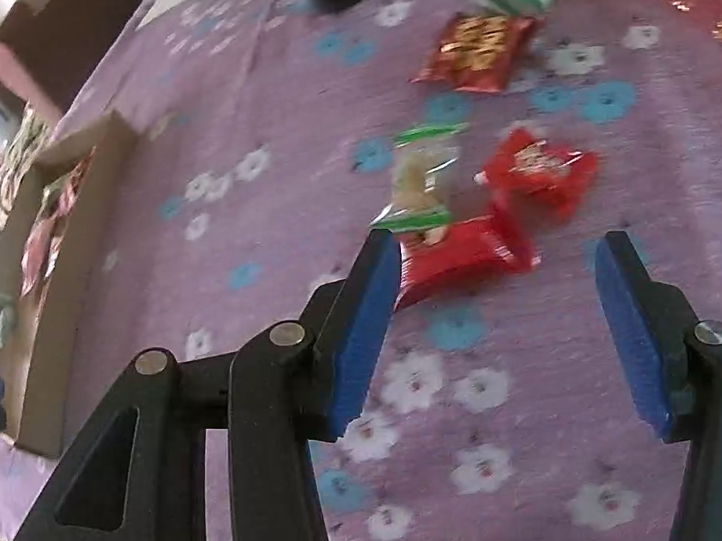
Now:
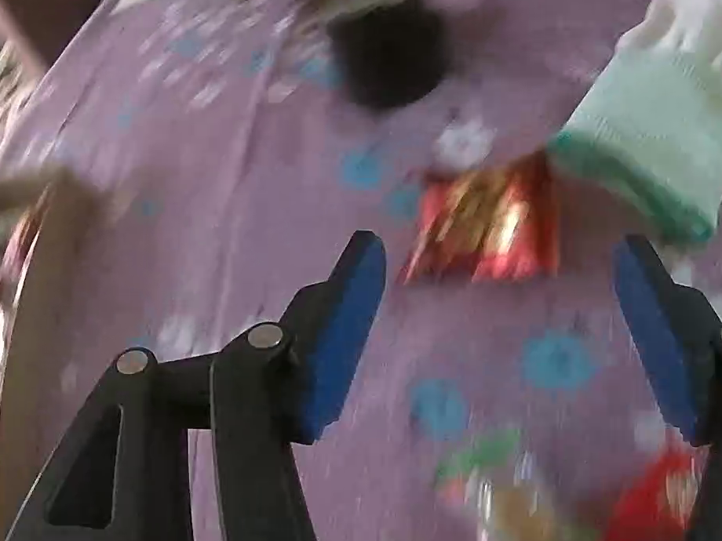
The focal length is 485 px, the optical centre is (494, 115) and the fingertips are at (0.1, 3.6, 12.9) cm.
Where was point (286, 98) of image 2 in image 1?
[278, 25]
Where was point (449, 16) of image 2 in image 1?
out of view
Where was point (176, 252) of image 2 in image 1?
[201, 136]
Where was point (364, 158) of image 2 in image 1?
[329, 38]
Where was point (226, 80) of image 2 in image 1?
[236, 33]
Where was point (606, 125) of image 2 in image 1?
out of view
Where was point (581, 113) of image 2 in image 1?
out of view
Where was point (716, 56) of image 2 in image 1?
out of view
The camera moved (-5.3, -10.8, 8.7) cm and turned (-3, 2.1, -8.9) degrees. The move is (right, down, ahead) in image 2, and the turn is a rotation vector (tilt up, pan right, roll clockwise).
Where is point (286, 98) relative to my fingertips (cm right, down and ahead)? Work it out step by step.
Match in image 1: (278, 25)
Lens distortion: too large to triangulate
Depth by eye ≈ 26.5 cm
Right of the camera ≈ -12.2 cm
Down from the camera ≈ -1.0 cm
From the fingertips = (right, down, depth) - fingertips = (-12.2, -1.0, 26.5) - (0.1, 3.6, 12.9) = (-12.3, -4.6, 13.6) cm
Between the fingers? no
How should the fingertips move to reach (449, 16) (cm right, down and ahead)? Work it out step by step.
Match in image 1: out of view, so can't triangulate
Depth by eye ≈ 27.2 cm
Right of the camera ≈ -2.6 cm
Down from the camera ≈ -5.7 cm
From the fingertips = (right, down, depth) - fingertips = (-2.6, -5.7, 27.2) - (0.1, 3.6, 12.9) = (-2.7, -9.3, 14.3) cm
Between the fingers? no
